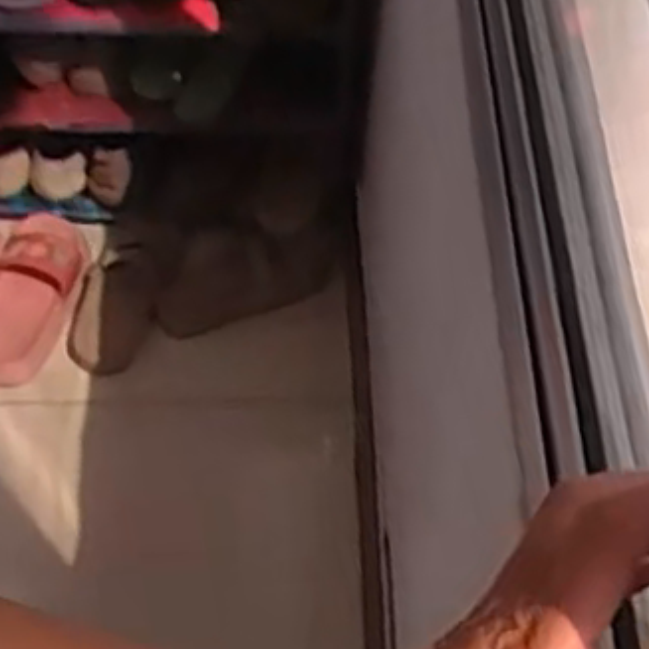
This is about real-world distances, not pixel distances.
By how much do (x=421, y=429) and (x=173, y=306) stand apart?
0.383 meters

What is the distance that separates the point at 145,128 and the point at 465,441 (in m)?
0.567

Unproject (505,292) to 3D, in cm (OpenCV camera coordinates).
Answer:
(22.1, -3.9, 159.4)

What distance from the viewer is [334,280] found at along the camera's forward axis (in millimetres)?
1564

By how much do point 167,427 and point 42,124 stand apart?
391 millimetres

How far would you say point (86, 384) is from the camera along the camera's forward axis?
149.9 centimetres

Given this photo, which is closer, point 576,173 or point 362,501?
point 576,173

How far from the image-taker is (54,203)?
1.611m

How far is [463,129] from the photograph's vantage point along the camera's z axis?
1.497 metres

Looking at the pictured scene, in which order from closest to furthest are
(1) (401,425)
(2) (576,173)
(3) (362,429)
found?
(2) (576,173), (3) (362,429), (1) (401,425)

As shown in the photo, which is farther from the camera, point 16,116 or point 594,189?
point 16,116

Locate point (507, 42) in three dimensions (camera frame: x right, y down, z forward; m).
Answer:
(0.175, -0.269, 1.251)

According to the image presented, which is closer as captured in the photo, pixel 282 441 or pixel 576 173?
pixel 576 173

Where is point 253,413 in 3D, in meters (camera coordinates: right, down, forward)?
(-0.082, 0.103, 1.516)

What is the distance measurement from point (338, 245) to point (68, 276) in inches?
12.62

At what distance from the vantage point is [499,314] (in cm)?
161.8

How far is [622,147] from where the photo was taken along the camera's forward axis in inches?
55.84

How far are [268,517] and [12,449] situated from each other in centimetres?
30.7

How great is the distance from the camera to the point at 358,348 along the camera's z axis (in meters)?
1.546

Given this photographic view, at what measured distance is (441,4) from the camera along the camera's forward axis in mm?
1422

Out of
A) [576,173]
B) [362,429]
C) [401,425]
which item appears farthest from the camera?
[401,425]

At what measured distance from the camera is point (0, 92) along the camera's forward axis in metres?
1.559

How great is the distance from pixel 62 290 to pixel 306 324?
0.947ft
